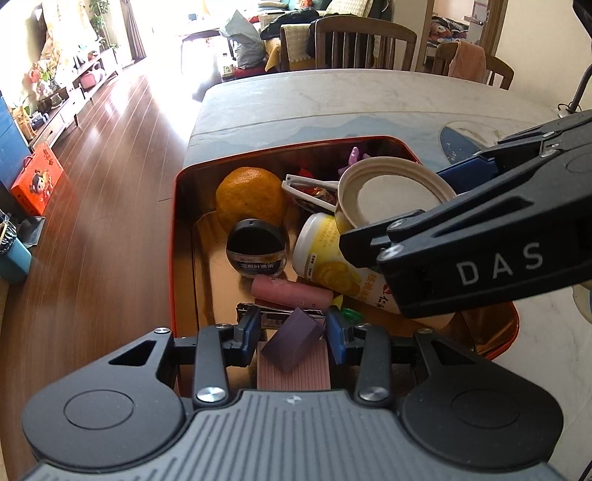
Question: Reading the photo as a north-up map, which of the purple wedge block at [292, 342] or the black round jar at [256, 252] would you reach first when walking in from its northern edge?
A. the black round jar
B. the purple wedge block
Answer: A

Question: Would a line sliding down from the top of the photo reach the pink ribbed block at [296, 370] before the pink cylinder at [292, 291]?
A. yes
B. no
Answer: B

